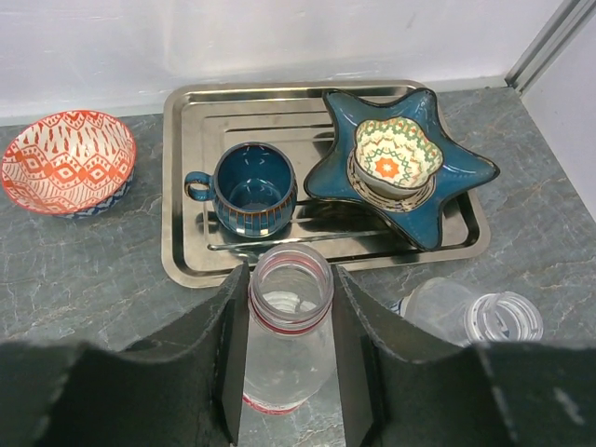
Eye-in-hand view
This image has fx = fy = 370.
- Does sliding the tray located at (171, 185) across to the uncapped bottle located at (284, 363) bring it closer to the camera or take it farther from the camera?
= closer
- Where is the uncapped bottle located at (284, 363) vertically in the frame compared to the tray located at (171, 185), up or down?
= down
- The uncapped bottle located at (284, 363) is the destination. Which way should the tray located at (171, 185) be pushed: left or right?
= right
